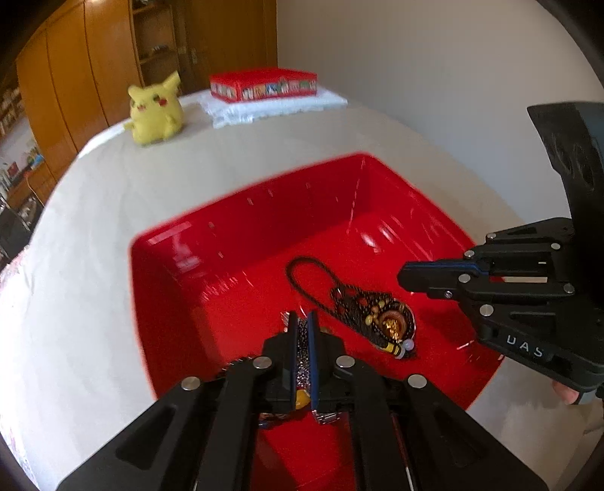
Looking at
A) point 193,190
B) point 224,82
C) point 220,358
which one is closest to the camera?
point 220,358

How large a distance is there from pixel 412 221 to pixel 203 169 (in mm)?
303

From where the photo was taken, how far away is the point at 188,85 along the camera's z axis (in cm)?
161.8

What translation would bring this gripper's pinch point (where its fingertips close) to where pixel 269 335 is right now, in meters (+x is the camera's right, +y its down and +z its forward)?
(-0.026, 0.030, 0.051)

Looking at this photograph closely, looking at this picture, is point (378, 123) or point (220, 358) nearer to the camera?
point (220, 358)

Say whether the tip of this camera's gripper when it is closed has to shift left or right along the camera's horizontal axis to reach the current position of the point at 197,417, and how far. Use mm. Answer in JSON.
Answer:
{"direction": "left", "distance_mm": 32}

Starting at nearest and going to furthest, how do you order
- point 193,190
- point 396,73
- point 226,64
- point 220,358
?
point 220,358
point 193,190
point 396,73
point 226,64

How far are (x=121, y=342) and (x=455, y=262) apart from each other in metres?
0.282

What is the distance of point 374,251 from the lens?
23.3 cm

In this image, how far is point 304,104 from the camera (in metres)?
0.474

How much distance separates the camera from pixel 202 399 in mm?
60

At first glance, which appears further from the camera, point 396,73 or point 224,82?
point 396,73

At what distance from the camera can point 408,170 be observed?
33.2cm

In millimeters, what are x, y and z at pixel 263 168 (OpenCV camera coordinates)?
(-57, -130, 320)

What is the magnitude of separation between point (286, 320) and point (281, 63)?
2.623m

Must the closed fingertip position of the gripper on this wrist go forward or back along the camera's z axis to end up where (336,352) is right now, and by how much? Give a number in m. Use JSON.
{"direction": "back", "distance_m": 0.042}

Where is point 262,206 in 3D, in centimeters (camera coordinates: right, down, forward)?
(-3.6, -4.7, 21.1)

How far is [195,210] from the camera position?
17.6 centimetres

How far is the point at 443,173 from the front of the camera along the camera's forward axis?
1.112 feet

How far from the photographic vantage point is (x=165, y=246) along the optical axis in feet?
0.586

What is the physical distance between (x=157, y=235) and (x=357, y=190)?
21.3cm

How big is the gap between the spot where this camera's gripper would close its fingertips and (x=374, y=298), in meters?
0.079

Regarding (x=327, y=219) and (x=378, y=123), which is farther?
(x=378, y=123)

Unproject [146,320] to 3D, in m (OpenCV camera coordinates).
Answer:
(-0.105, 0.043, 0.127)

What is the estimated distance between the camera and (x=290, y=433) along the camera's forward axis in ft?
0.444

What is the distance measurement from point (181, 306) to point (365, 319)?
0.160m

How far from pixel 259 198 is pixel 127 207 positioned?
0.780 ft
